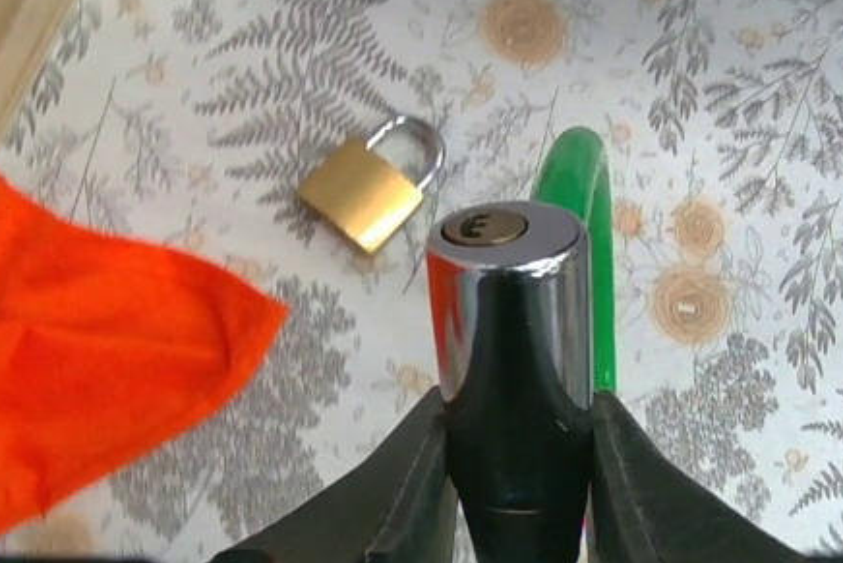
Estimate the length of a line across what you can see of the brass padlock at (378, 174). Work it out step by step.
Actual size ≈ 4.6 cm
Edge pixels: (347, 143), (414, 210)
Apparent size = √((414 - 347)² + (210 - 143)²) = 95 px
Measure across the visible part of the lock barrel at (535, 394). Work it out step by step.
Actual size ≈ 2.0 cm
Edge pixels: (443, 397), (592, 393)
Apparent size = √((592 - 443)² + (397 - 393)²) = 149 px
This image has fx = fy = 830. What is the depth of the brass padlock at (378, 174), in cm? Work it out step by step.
Distance from the camera = focal length · actual size / apparent size = 830 · 4.6 / 95 = 40.2 cm
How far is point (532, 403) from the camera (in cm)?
10.9
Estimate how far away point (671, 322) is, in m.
0.419
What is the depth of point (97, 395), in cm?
36.0
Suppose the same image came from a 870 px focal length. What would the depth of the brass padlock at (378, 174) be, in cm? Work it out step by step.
Distance from the camera = focal length · actual size / apparent size = 870 · 4.6 / 95 = 42.1 cm
